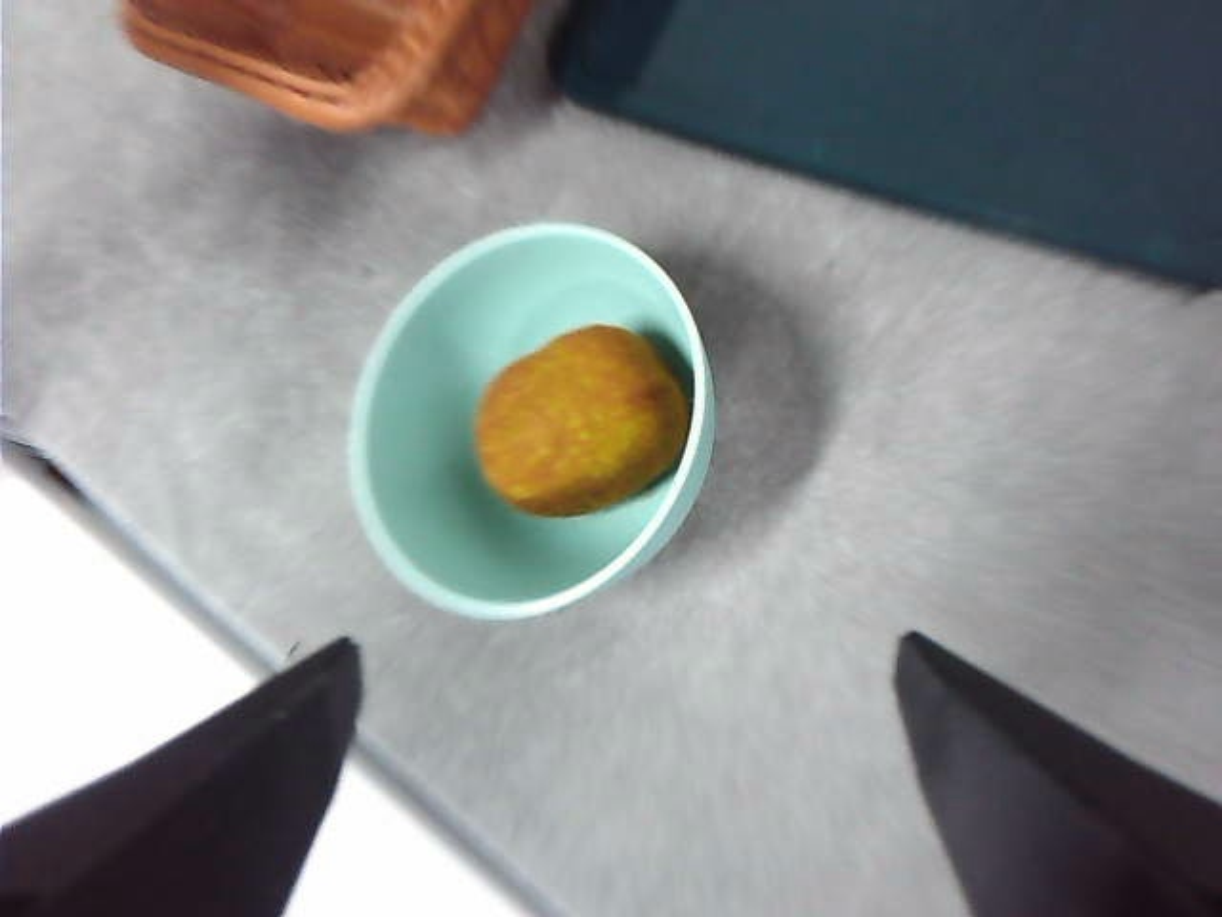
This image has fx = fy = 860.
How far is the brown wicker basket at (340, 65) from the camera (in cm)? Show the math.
Physical span ≈ 13.6 cm
Edges: (172, 66), (501, 66)
Span in the image = 501 − 172 = 329 px
Distance = focal length × physical span / span in the image = 860 × 13.6 / 329 = 35.6 cm
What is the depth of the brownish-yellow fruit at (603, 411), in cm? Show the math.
Physical span ≈ 6.7 cm
Edges: (484, 471), (672, 377)
Span in the image = √((672 − 484)² + (471 − 377)²) = 210 px
Distance = focal length × physical span / span in the image = 860 × 6.7 / 210 = 27.4 cm
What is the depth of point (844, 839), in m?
0.245
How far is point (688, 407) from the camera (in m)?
0.274
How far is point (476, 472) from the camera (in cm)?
30.9
